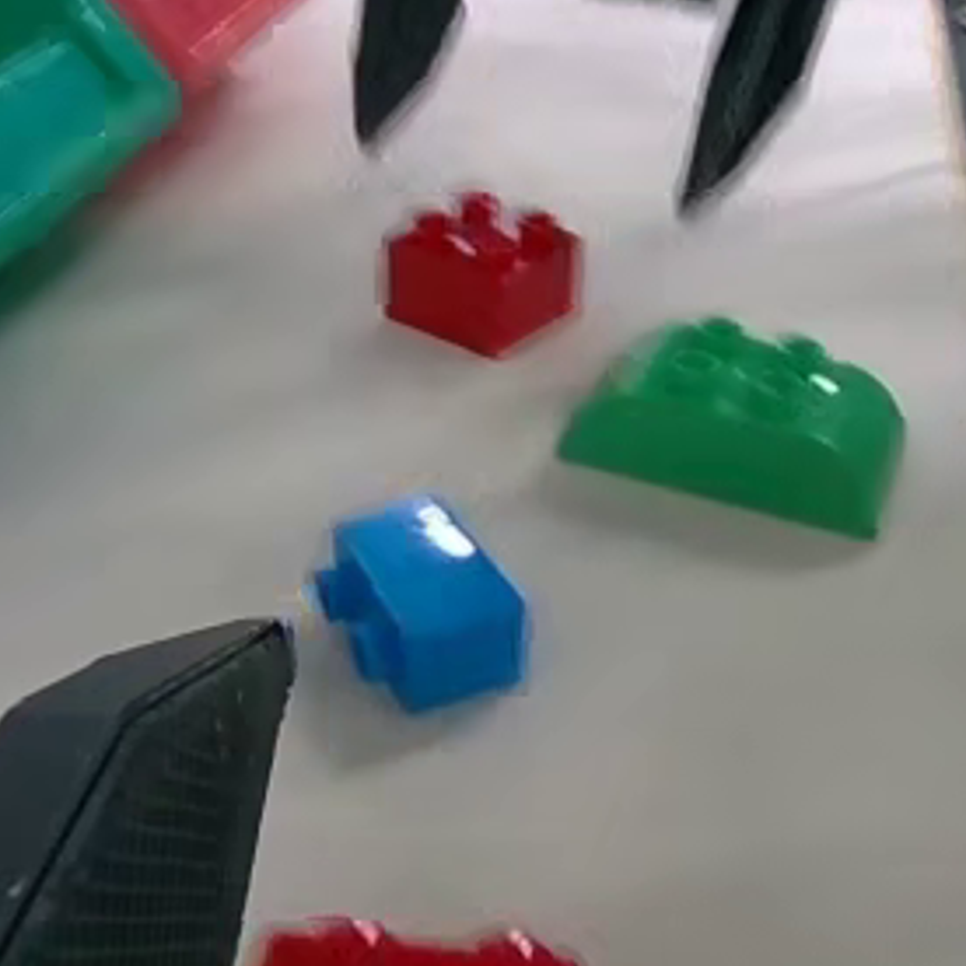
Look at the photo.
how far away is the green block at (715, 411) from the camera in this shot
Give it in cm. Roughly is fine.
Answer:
roughly 25 cm
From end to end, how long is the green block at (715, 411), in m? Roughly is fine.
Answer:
roughly 0.06 m
